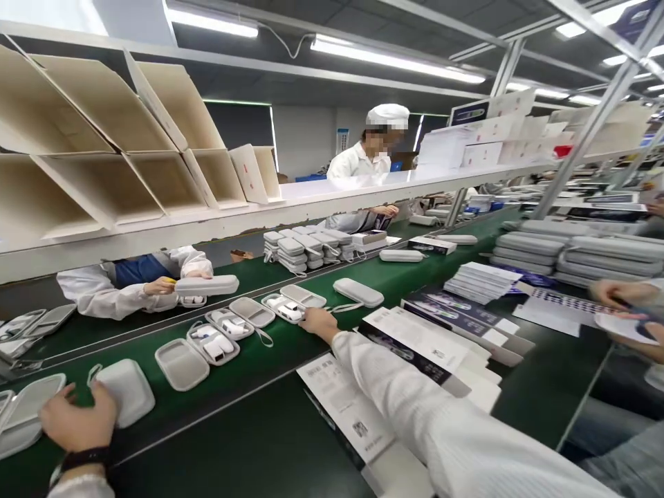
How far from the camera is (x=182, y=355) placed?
488 mm

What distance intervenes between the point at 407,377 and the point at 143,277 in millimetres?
939

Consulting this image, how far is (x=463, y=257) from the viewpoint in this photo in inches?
50.22

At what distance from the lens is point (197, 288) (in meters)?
0.53

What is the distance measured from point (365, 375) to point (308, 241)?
0.67 metres

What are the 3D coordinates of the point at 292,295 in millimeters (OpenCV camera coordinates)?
(-147, 221, 764)

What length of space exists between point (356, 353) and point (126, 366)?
52.7 cm

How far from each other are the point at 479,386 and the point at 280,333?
1.475ft

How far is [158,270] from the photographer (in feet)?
2.46

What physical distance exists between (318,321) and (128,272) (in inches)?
29.79

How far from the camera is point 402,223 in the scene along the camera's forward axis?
1920 mm

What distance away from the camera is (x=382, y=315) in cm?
56.5

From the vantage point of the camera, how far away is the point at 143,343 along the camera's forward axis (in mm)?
601

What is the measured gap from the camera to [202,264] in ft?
2.25

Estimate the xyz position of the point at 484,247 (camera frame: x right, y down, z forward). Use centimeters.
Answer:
(71.8, -1.0, 124.9)

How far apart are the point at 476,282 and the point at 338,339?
563 mm

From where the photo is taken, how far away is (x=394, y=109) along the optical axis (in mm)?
1057

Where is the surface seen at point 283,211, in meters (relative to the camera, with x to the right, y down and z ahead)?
(-0.077, -0.078, 0.329)
